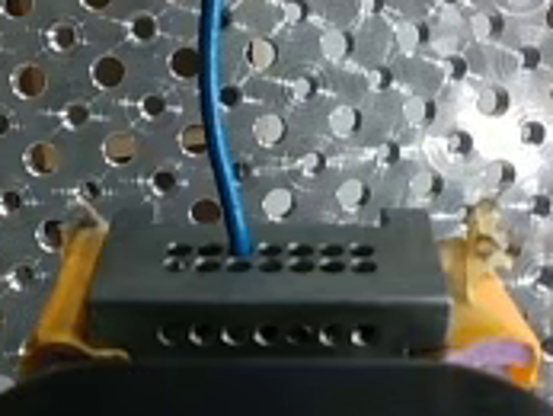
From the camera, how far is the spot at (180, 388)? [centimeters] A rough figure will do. 9 centimeters.
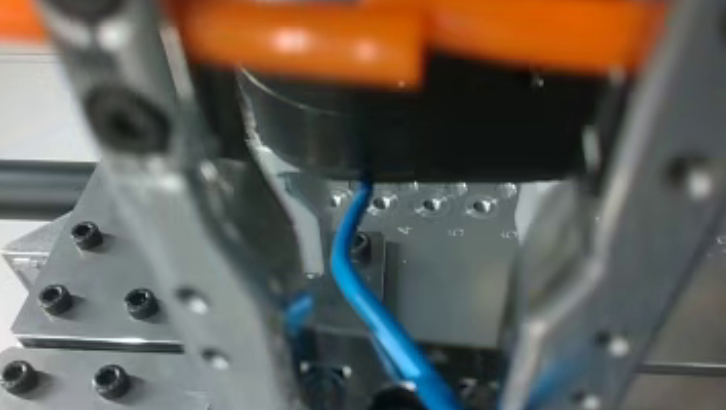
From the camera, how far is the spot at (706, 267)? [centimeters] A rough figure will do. 22 centimeters.
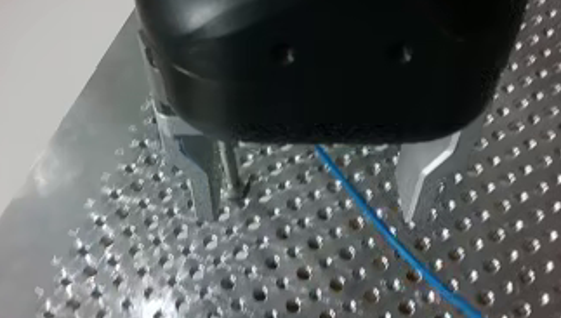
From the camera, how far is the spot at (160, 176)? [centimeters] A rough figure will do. 34 centimeters.
